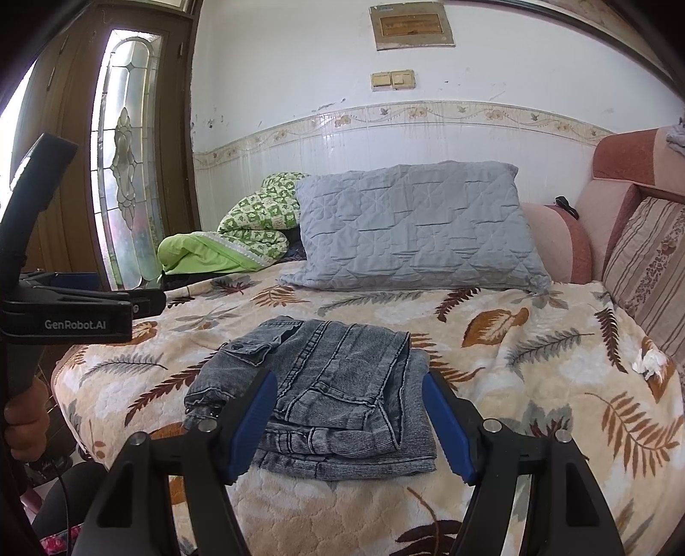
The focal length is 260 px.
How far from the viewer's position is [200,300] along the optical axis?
2.079ft

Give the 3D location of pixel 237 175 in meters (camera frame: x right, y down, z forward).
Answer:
(-0.551, -0.638, 1.142)

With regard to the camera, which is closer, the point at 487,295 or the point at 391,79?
the point at 487,295

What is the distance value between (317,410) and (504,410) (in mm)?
190

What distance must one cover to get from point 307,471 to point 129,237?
122.6 cm

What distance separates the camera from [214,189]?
1.216 metres

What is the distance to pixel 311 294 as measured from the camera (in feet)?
2.038

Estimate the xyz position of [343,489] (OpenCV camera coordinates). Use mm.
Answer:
(-2, 156, 178)

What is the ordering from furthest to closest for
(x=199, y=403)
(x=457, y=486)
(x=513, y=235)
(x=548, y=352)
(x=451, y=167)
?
(x=451, y=167) > (x=513, y=235) > (x=548, y=352) > (x=199, y=403) > (x=457, y=486)

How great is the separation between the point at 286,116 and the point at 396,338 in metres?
1.136

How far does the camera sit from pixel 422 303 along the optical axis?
0.528 m

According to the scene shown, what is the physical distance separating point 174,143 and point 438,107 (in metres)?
1.248

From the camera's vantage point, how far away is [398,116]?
823mm

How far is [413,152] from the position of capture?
866 millimetres

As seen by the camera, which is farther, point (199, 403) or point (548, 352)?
point (548, 352)

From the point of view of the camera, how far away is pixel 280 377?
10.42 inches

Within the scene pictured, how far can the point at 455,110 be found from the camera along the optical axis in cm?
74.0
